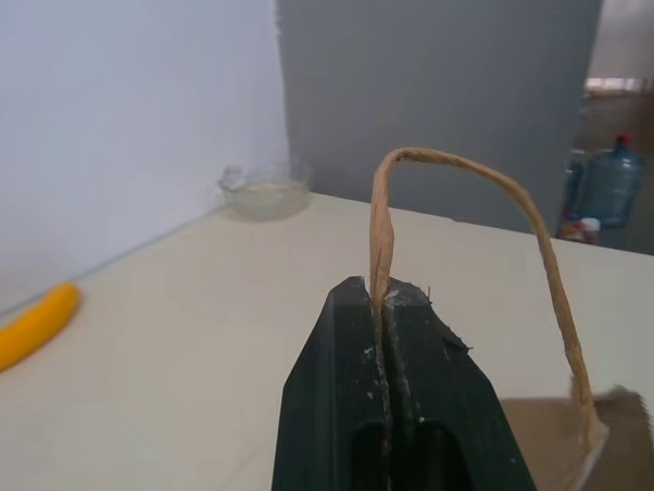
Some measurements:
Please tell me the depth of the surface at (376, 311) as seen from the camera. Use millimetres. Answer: 78 mm
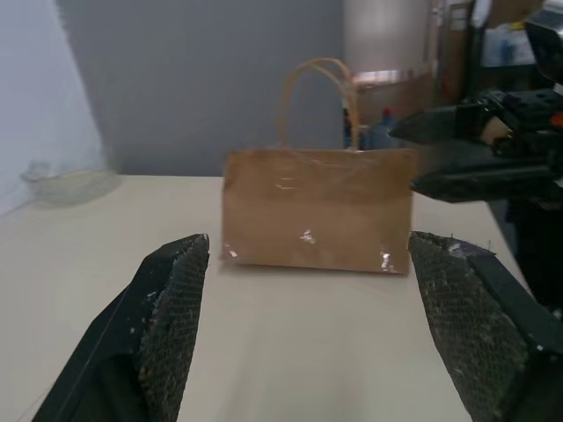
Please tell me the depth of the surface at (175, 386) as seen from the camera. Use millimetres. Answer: 72 mm
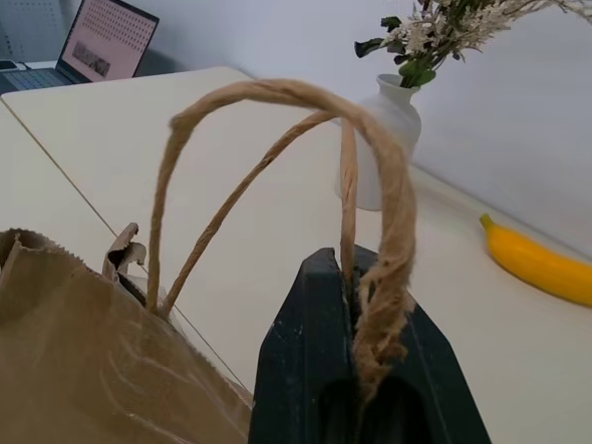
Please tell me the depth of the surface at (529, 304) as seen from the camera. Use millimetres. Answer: 389 mm
